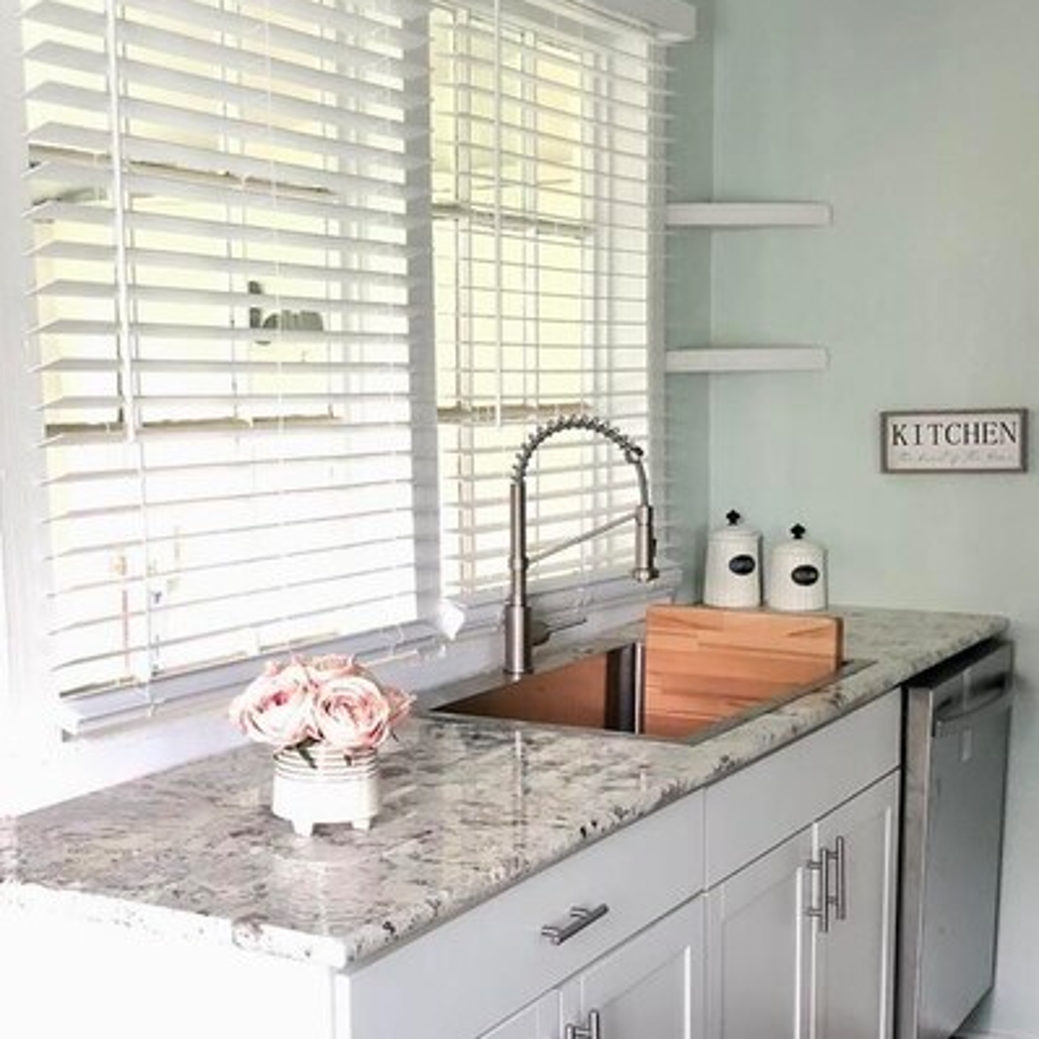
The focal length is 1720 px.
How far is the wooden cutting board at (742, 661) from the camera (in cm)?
331.4
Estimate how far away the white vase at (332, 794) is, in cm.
203.1
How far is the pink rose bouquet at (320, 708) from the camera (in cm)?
203.5
